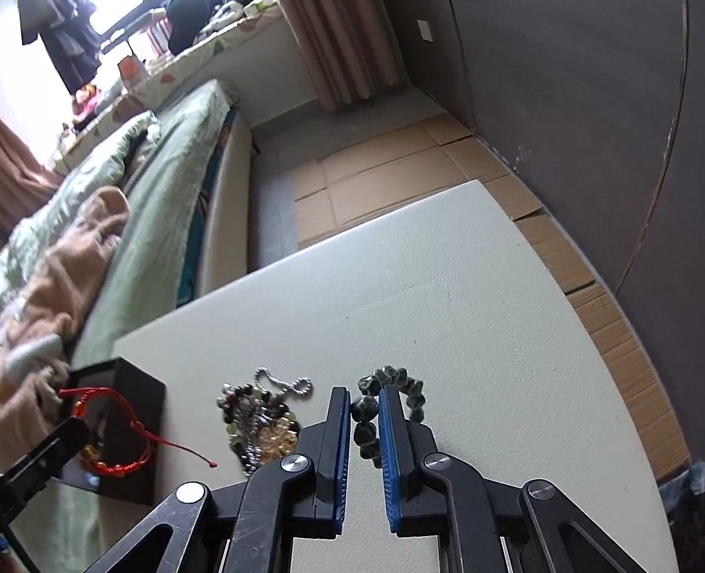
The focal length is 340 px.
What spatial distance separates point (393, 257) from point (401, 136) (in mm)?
1100

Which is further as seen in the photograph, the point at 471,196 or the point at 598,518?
the point at 471,196

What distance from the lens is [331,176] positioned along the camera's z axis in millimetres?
1188

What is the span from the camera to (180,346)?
0.29 m

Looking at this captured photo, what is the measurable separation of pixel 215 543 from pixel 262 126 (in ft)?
5.91

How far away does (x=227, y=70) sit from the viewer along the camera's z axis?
4.252ft

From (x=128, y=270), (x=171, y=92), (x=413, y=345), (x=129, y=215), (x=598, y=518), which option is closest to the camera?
(x=598, y=518)

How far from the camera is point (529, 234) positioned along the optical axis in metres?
0.75

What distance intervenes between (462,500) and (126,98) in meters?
1.93

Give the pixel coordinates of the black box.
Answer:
(133,401)

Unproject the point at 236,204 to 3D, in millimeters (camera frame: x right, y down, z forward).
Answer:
(-356, -257, 983)

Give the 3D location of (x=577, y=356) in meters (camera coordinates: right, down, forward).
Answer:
(0.133, 0.039, 0.165)

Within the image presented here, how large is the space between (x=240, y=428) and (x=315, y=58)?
1.48m

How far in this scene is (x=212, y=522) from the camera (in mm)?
58

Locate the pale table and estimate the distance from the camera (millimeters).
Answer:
(466, 291), 222 millimeters

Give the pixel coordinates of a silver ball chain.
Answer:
[259,414]

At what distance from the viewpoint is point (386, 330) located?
8.96 inches

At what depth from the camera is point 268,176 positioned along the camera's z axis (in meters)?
1.36

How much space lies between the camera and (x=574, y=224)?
668 millimetres

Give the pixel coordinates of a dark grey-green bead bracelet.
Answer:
(400, 381)

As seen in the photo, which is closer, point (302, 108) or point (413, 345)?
point (413, 345)
